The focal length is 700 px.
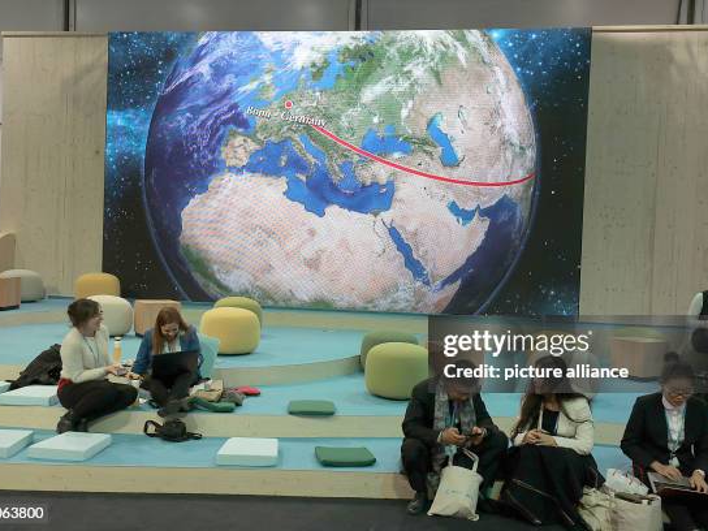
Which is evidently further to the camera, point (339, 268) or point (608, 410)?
point (339, 268)

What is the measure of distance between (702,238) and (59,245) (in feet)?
33.4

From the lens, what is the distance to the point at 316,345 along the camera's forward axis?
28.5 ft

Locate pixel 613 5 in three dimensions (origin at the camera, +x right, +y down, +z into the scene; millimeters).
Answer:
(4149, -4149, 11125)

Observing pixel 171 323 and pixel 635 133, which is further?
pixel 635 133

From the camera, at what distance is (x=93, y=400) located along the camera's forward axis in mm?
5253

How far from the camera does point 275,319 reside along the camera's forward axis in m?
10.8

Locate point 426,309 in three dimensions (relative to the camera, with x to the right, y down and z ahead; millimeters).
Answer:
(1110, 670, 10715)

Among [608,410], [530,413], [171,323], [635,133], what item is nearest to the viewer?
[530,413]

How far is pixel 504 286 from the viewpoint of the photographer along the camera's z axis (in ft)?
34.5

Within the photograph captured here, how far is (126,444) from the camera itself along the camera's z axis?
17.2ft

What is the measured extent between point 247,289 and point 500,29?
558cm

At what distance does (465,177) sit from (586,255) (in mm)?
2175

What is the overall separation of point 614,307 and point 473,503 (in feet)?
23.1

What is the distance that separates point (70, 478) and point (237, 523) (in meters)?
1.27

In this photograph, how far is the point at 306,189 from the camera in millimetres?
10823

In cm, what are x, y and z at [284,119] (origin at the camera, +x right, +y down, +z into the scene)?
(-108, -228, 1086)

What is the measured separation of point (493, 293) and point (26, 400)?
6866mm

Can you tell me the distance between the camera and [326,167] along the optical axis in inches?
424

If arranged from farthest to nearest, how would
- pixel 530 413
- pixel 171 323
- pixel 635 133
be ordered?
pixel 635 133
pixel 171 323
pixel 530 413

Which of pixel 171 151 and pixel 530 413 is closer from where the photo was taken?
pixel 530 413

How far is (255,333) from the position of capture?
25.5 ft

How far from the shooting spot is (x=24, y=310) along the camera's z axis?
991 cm
